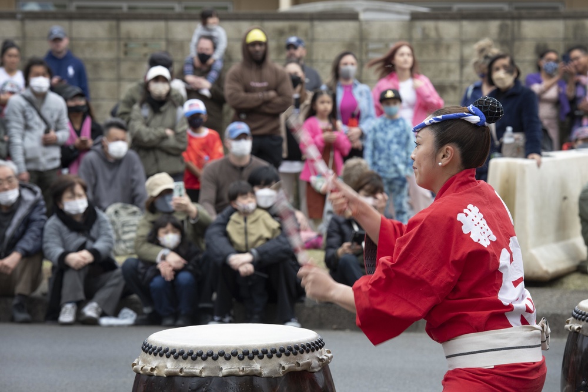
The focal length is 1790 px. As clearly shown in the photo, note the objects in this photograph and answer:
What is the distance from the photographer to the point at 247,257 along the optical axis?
14.3 metres

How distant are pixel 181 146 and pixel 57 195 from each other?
3.09 metres

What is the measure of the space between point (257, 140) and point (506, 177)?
4.00 m

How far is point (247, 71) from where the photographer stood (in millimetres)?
18969

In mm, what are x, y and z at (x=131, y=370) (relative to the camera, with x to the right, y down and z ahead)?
(-1083, 1163, 11930)

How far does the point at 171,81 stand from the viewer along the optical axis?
20344mm

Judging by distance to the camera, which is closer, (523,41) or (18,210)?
(18,210)

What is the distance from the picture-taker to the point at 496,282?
19.6ft

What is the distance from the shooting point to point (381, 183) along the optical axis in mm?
14703

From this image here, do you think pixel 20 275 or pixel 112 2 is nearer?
pixel 20 275

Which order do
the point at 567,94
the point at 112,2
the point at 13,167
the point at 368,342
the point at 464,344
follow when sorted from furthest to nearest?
the point at 112,2
the point at 567,94
the point at 13,167
the point at 368,342
the point at 464,344

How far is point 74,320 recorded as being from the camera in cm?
1527

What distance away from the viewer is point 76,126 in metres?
19.9

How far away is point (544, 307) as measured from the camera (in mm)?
14039

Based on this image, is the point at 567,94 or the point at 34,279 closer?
the point at 34,279

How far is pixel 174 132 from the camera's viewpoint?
18.7m

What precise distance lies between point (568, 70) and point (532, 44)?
2977 millimetres

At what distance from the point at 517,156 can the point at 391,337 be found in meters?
10.8

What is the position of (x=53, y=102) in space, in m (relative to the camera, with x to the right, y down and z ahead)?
(-2.50, -0.97, 18.67)

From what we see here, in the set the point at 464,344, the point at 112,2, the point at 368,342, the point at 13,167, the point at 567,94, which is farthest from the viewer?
the point at 112,2

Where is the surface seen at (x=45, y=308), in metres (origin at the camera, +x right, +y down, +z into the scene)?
(-2.20, 1.00, 15.87)

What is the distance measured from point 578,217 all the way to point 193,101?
4544mm

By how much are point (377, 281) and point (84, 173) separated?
39.9 ft
